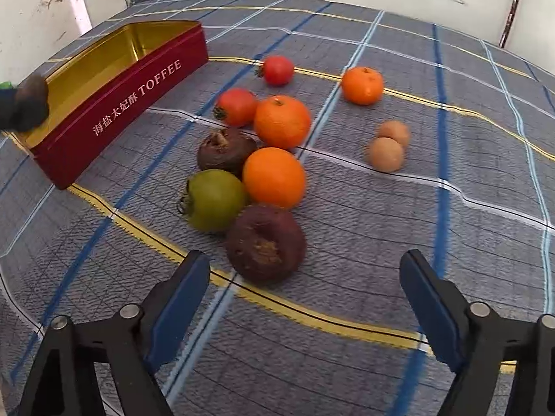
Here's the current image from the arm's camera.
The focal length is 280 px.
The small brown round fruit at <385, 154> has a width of 2.5cm.
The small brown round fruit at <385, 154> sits 18.1cm from the camera.
